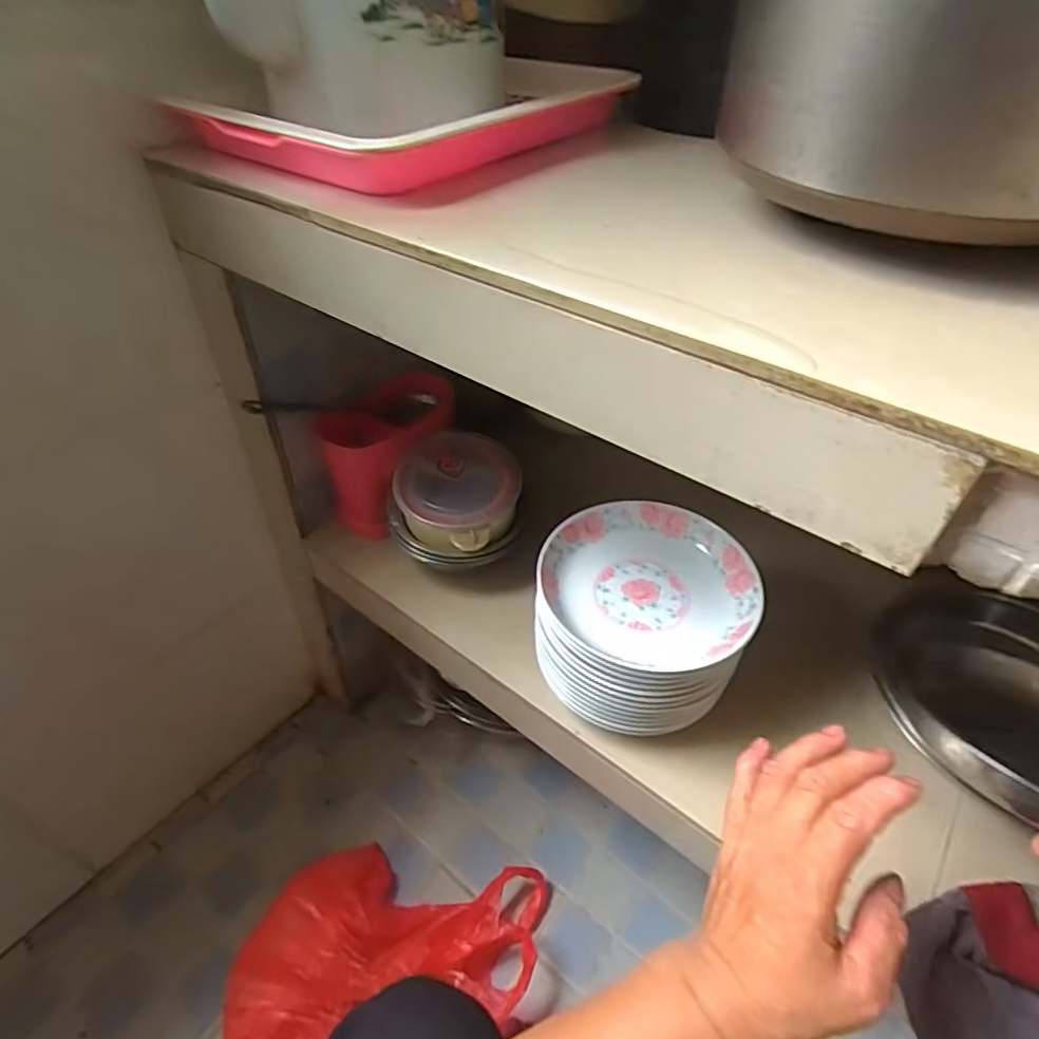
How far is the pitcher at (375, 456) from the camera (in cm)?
71.1
